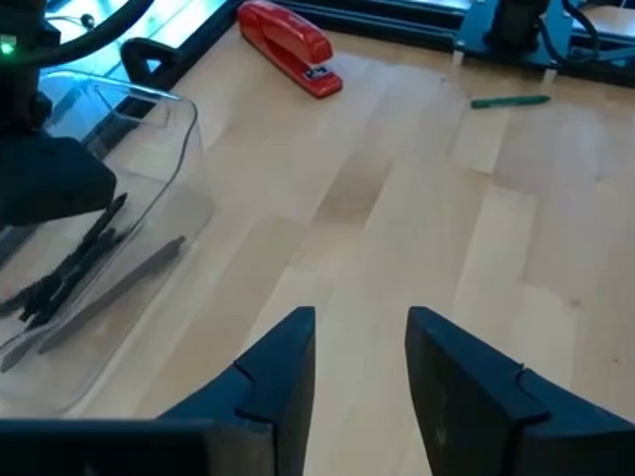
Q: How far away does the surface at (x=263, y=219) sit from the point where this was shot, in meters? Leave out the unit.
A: 0.443
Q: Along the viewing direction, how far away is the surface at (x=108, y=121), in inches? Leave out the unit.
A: 20.1
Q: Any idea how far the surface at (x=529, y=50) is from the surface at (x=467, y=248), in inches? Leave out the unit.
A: 11.5
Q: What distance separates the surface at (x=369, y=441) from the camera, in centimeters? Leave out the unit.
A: 31.8
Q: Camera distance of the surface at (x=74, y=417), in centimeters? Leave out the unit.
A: 33.8
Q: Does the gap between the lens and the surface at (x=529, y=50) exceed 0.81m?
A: no
